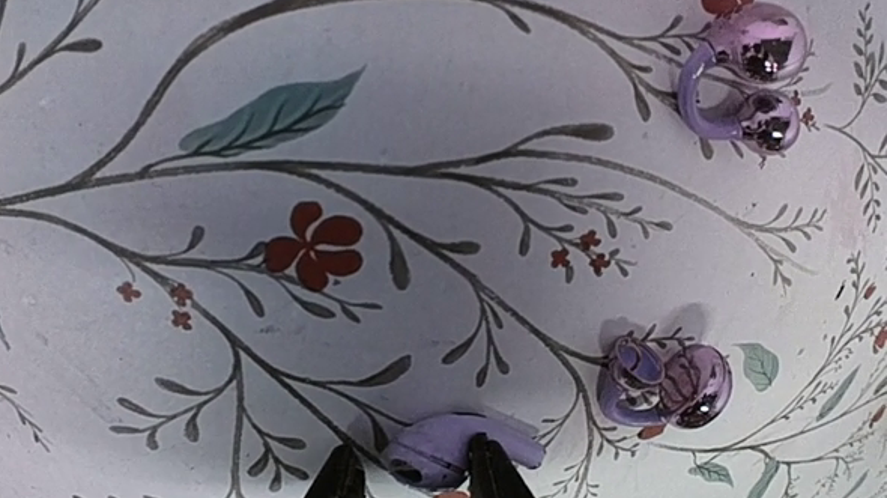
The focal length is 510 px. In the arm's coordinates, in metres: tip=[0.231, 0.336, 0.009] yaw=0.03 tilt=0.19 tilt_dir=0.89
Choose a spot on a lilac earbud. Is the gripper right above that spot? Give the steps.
Lilac earbud: at (758, 39)
Going straight down, the gripper lands at: (414, 465)
Error right in the image ≈ 0.056 m
Error up in the image ≈ 0.082 m
Image right, in the arm's axes = (cos(yaw), sin(yaw)) = (cos(0.03), sin(0.03)) = (1.000, 0.030)
Image up, in the arm's axes = (-sin(yaw), cos(yaw)) = (-0.030, 1.000)
Move = error right × image right + error up × image up = 0.056 × (1.000, 0.030) + 0.082 × (-0.030, 1.000) = (0.054, 0.084) m
Target = tip + move = (0.231, 0.336) + (0.054, 0.084) = (0.285, 0.420) m
Length of the move = √(0.054² + 0.084²) = 0.100 m
Lined up (within 0.02 m)? 0.100 ≥ 0.02, so no
